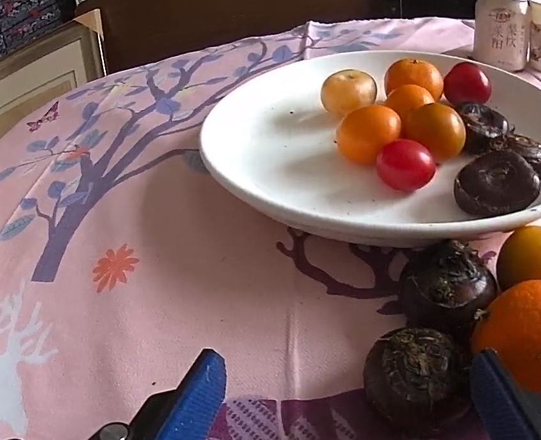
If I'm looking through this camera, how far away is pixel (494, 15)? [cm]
I'd say 32.5 centimetres.

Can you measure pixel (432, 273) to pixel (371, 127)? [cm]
10.4 centimetres

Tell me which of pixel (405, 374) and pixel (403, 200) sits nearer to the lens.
pixel (405, 374)

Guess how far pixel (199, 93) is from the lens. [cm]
The depth is 40.9 centimetres.

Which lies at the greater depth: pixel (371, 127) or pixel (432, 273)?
It's pixel (371, 127).

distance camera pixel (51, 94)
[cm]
It's 101.1 centimetres away.

